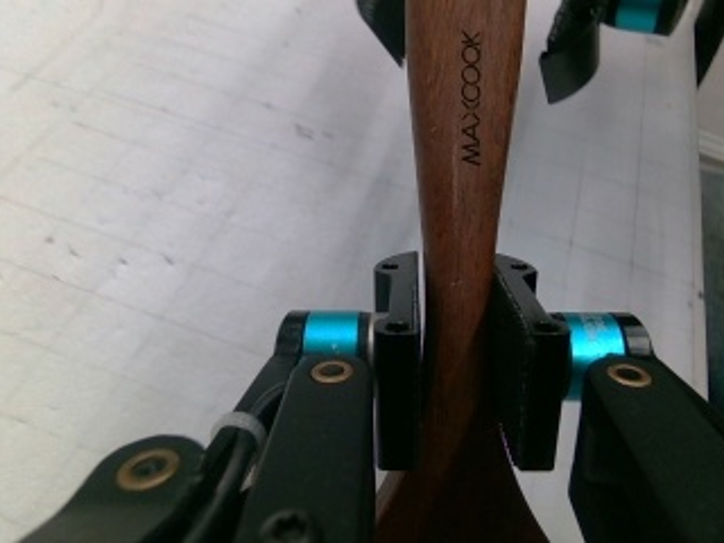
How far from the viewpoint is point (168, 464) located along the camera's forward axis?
5.8 centimetres

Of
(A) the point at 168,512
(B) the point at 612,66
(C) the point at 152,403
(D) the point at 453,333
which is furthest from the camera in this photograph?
(B) the point at 612,66

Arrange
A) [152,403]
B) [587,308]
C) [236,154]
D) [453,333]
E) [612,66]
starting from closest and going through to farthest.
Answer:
1. [453,333]
2. [152,403]
3. [587,308]
4. [236,154]
5. [612,66]

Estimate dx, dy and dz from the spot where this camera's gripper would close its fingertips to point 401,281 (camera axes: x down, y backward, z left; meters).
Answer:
(-0.005, 0.016, 0.011)

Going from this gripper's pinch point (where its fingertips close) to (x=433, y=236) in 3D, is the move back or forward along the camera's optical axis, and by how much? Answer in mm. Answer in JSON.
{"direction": "back", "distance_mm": 25}

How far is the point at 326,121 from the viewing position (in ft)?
0.669

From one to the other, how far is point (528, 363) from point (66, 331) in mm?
137

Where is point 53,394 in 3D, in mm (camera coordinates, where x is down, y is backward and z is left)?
(34, -142, 85)

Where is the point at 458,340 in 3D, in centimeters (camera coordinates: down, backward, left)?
(1.2, -8.8, -1.8)

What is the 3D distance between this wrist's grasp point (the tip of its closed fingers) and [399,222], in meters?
0.071

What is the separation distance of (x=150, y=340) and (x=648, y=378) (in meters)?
0.134

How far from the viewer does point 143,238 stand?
0.557 ft

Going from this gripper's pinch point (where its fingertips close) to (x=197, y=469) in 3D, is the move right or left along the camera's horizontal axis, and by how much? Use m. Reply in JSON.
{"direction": "left", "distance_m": 0.038}

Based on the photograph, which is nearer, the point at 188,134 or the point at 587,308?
the point at 587,308

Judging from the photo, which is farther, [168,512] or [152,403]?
[152,403]

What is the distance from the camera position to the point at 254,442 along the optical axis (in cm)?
6.5

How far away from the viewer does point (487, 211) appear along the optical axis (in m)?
0.085

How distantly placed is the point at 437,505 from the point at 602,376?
43mm

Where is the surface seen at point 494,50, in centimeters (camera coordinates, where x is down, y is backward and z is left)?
(-3.7, -8.1, -2.2)

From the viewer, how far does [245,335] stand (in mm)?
154

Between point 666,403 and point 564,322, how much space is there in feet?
0.070

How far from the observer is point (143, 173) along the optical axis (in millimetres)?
185

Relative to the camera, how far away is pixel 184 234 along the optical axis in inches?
6.76

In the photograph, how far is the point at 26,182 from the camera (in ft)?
0.590

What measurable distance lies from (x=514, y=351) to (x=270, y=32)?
0.209 m

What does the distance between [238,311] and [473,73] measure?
10.5 centimetres
